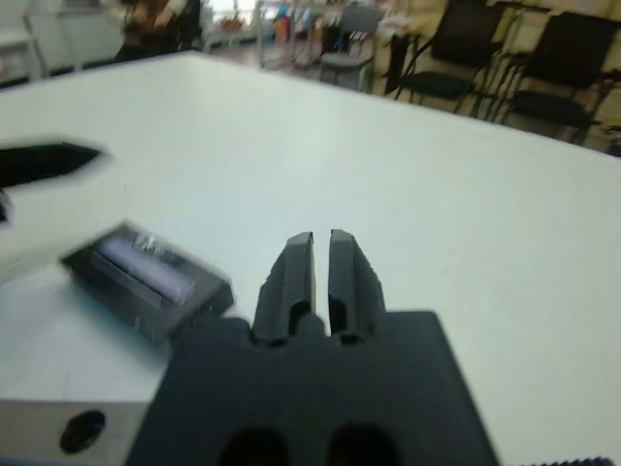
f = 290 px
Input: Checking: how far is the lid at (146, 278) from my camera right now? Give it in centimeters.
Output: 19.4 cm
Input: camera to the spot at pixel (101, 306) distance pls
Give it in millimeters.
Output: 198 mm
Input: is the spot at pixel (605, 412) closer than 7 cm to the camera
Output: no
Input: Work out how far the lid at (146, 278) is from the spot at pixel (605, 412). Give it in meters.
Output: 0.296 m
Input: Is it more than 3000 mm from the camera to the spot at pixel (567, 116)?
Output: no
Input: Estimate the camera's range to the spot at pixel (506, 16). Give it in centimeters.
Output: 178.8 cm
